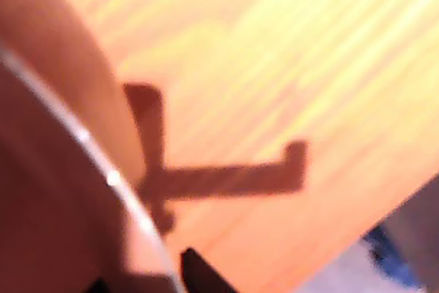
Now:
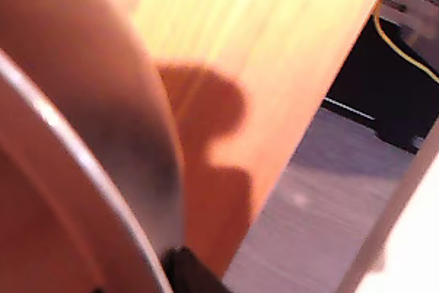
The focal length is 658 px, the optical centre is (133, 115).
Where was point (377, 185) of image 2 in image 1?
hidden
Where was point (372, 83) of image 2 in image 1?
hidden
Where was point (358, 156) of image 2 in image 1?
hidden
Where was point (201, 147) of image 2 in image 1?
out of view
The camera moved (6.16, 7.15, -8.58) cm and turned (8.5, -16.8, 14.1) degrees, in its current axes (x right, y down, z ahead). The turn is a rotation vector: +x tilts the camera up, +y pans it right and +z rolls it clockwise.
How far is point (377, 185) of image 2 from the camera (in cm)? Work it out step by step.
Match in image 1: hidden, so can't triangulate
Depth by eye ≈ 108.7 cm
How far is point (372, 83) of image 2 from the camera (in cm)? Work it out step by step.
Match in image 1: hidden, so can't triangulate
Depth by eye ≈ 97.7 cm
